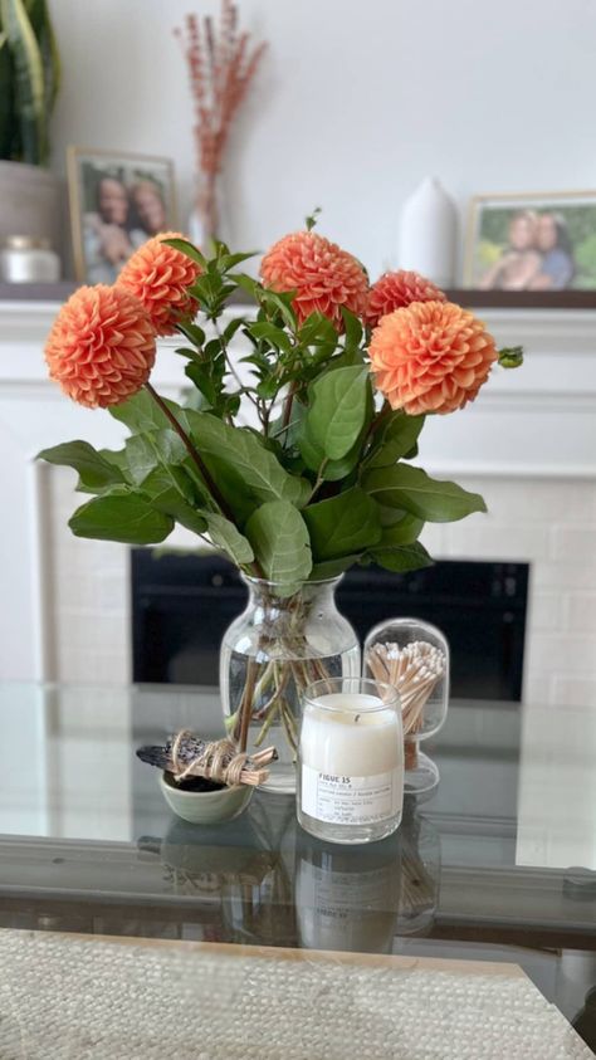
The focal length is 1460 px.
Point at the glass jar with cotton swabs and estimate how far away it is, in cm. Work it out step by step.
Location: (414, 685)
Edge pixels: (402, 619), (428, 791)
Size in pixels = √((428 - 402)² + (791 - 619)²) = 174 px
Physical size ≈ 15.5 cm
Depth = focal length · physical size / size in pixels = 1460 · 15.5 / 174 = 130.1 cm
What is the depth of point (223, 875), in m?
1.175
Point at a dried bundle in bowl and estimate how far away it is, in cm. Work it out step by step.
Location: (208, 760)
Edge pixels: (137, 751), (268, 771)
Size in pixels = √((268 - 137)² + (771 - 751)²) = 133 px
Physical size ≈ 10.9 cm
Depth = focal length · physical size / size in pixels = 1460 · 10.9 / 133 = 119.7 cm
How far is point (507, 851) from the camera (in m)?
1.239
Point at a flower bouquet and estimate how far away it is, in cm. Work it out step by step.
Location: (272, 435)
Edge pixels: (237, 254), (287, 782)
Size in pixels = √((287 - 237)² + (782 - 254)²) = 530 px
Physical size ≈ 41.1 cm
Depth = focal length · physical size / size in pixels = 1460 · 41.1 / 530 = 113.2 cm
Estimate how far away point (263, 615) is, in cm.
119.8
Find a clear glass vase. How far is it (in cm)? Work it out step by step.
Location: (281, 665)
Edge pixels: (265, 789), (306, 582)
Size in pixels = √((306 - 265)² + (789 - 582)²) = 211 px
Physical size ≈ 17.3 cm
Depth = focal length · physical size / size in pixels = 1460 · 17.3 / 211 = 119.7 cm
